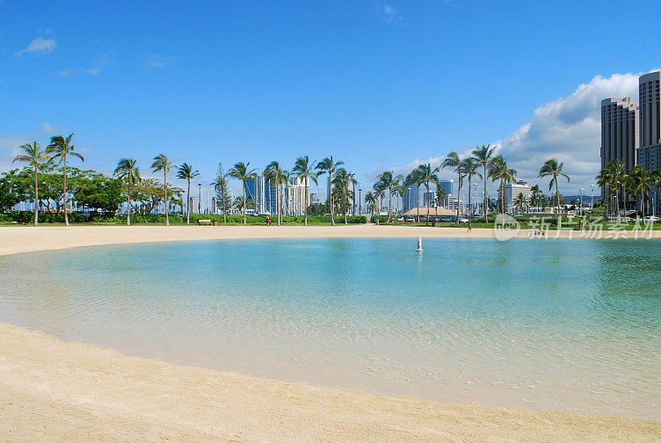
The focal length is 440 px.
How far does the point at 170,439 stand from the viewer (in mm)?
4015

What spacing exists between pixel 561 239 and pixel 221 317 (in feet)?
143

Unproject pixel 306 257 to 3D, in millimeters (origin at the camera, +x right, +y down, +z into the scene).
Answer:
(-1394, 2118, 25689)

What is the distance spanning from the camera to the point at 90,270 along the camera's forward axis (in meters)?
19.1

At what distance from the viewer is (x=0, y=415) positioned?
4436mm

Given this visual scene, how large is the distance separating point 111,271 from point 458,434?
18055 millimetres

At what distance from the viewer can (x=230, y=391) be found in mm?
5581

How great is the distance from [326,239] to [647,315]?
35185 millimetres

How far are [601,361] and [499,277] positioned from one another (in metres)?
11.0

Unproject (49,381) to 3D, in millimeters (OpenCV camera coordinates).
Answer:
(-3519, 2013, 5603)

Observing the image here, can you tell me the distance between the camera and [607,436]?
4.37m

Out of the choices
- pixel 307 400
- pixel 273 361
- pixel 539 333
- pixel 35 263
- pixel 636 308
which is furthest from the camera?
pixel 35 263

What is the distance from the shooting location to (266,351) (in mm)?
7777

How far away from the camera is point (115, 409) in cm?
471

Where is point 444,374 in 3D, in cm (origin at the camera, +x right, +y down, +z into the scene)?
(169, 227, 654)

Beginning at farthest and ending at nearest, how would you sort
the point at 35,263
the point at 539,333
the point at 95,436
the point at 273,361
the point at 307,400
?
the point at 35,263, the point at 539,333, the point at 273,361, the point at 307,400, the point at 95,436

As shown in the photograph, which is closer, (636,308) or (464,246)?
(636,308)

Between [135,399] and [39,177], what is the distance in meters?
74.3

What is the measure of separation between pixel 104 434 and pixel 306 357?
3.75 meters

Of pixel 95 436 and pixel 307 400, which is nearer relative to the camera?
pixel 95 436

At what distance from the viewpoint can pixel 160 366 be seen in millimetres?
6640

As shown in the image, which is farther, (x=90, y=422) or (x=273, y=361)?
(x=273, y=361)

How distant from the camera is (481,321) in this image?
10052 millimetres
